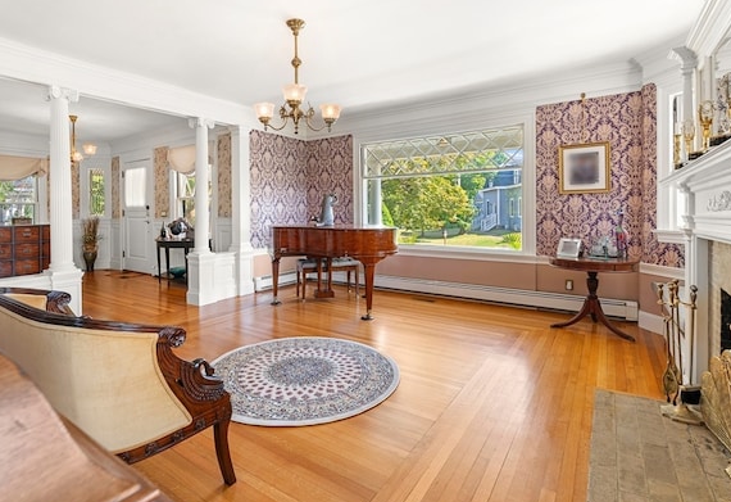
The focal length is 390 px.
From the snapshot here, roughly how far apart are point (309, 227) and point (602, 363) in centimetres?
304

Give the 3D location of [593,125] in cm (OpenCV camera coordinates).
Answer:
(242, -133, 404)

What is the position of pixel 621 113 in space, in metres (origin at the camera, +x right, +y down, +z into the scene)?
(2.61, -1.40, 3.87)

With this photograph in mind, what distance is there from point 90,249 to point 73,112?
3202mm

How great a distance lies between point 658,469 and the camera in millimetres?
1689

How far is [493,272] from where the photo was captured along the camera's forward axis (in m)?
4.81

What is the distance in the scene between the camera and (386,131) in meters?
5.57

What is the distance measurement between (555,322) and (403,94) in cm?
314

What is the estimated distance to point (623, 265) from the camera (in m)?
3.35

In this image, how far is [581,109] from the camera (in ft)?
13.5

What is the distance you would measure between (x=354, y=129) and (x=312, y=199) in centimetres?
133

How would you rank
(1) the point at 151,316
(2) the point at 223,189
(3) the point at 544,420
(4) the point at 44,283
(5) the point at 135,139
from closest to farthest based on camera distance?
(3) the point at 544,420, (4) the point at 44,283, (1) the point at 151,316, (2) the point at 223,189, (5) the point at 135,139

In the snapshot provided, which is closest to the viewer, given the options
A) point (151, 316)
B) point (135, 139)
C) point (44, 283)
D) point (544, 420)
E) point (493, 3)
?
point (544, 420)

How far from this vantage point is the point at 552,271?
4384 millimetres

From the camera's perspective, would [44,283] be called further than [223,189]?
No

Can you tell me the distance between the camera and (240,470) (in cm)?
177

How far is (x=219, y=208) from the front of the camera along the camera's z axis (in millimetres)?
5902

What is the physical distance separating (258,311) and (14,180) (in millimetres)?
5689

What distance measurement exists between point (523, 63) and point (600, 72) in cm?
86

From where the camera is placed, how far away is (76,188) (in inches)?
306

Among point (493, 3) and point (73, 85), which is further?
point (73, 85)

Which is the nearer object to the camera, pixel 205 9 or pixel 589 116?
pixel 205 9

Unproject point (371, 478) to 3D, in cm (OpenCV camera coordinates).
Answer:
(3, 98, 170)
